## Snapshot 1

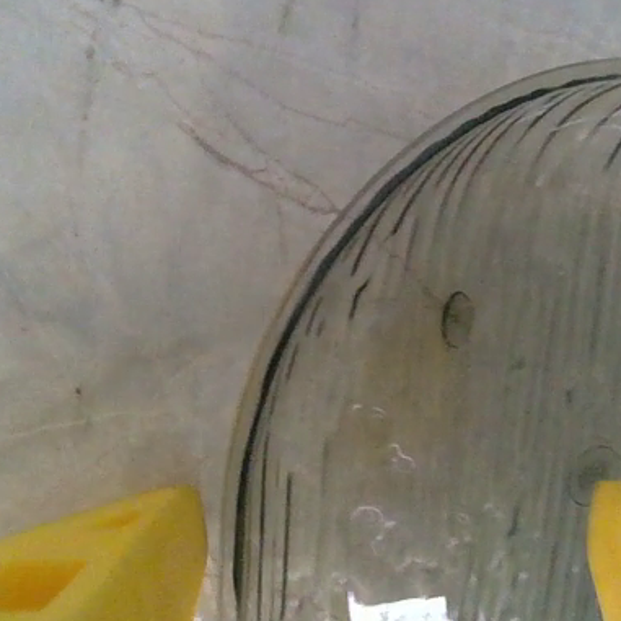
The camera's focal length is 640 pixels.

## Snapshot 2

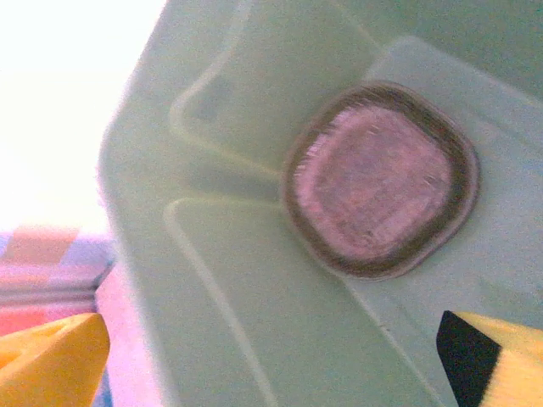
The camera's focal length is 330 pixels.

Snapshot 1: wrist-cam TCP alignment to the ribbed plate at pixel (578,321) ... 0.033 metres to the right, then 0.014 metres up.
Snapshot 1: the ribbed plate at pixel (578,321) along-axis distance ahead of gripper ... 0.031 metres.
